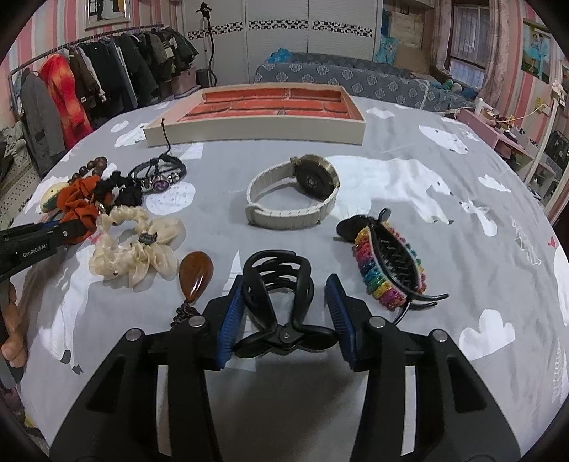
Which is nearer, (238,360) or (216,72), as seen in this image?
(238,360)

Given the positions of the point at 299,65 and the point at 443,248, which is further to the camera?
the point at 299,65

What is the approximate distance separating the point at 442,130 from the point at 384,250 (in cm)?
39.7

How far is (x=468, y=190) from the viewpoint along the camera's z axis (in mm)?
206

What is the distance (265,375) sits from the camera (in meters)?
0.10

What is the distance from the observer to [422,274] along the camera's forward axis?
0.12 meters

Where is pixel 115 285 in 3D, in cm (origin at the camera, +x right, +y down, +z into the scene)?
(-13.5, 4.8, 13.3)

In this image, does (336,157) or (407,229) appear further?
(336,157)

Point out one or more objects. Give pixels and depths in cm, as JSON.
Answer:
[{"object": "amber pendant", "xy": [195, 275], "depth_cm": 13.7}, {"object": "rainbow hair clip", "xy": [384, 267], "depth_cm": 12.5}]

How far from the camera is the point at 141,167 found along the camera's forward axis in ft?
0.72

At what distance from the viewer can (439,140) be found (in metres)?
0.30

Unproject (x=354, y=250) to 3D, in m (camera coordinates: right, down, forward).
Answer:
(0.052, 0.018, 0.156)

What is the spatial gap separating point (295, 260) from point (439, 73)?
11.993 ft

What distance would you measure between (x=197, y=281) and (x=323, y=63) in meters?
3.15

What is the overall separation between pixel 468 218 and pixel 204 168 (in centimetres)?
30.4

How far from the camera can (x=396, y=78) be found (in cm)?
118.6

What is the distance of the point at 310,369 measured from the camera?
4.01 inches

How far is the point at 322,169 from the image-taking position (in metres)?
0.17
